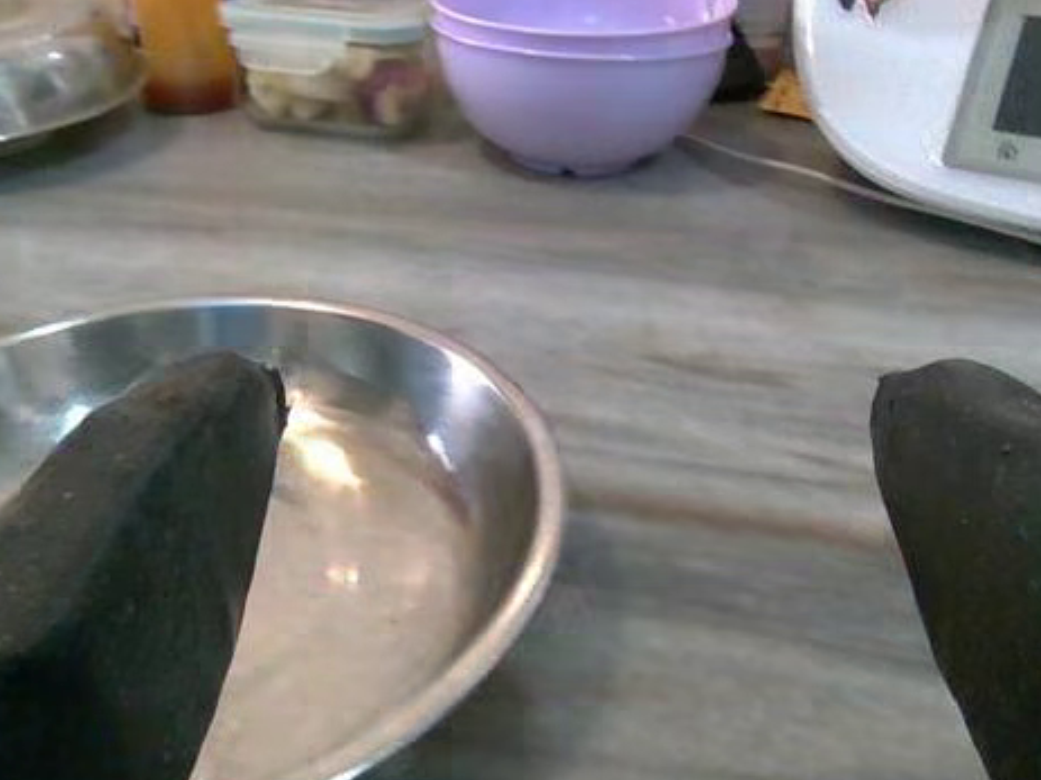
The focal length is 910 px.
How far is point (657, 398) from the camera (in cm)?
26.8
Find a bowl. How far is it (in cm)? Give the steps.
Location: (581, 66)
Edge pixels: (441, 68), (722, 68)
Size in pixels = 722 - 441 = 281 px
Real size ≈ 12.7 cm
Depth = focal length · real size / size in pixels = 910 · 12.7 / 281 = 41.1 cm
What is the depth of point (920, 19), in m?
0.373
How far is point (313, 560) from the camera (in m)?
0.197
